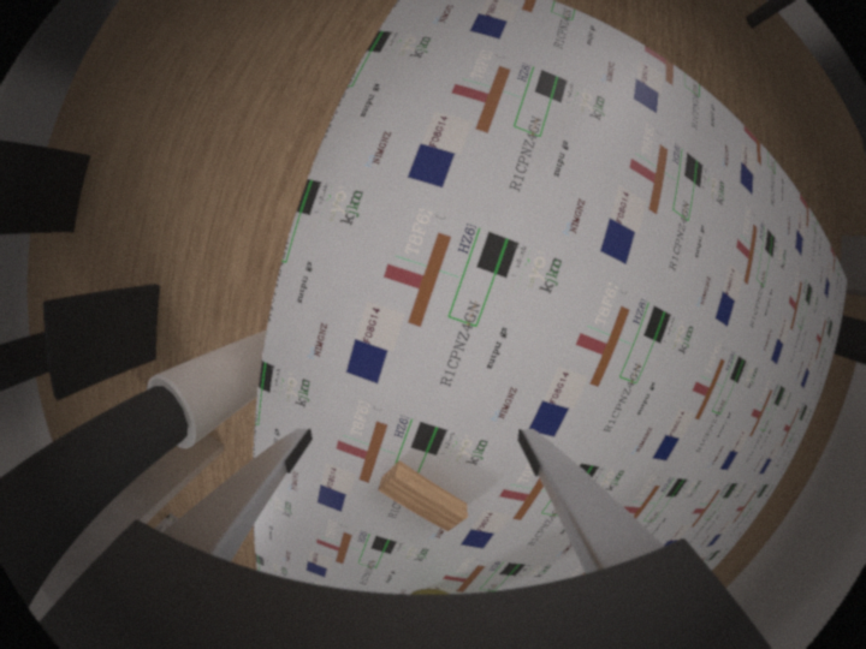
Does pixel <753, 296> lie on the left-hand or right-hand side of the gripper?
a: left b: right
Answer: b
Are my fingertips within 0.054 m of the block at <422, 496>?
a: No b: Yes
Answer: a
What is the forward (approach-axis) distance from the jaw tips to pixel <309, 194>?
a: 0.095 m b: 0.057 m c: 0.157 m d: 0.259 m
Answer: a
What two moves in the plane at right angles to the fingers would put the TCP in line with pixel <713, 208>?
a: 0.289 m to the left, 0.162 m down b: 0.289 m to the right, 0.162 m up c: 0.289 m to the right, 0.162 m down d: 0.289 m to the left, 0.162 m up
Answer: b
Advance the TCP 0.044 m along its approach direction: would it remain short of pixel <713, 208>?
a: No b: Yes
Answer: b
Exercise: find the lateral displacement from the fingertips to pixel <309, 194>.
a: 0.087 m to the right b: 0.087 m to the left
Answer: b
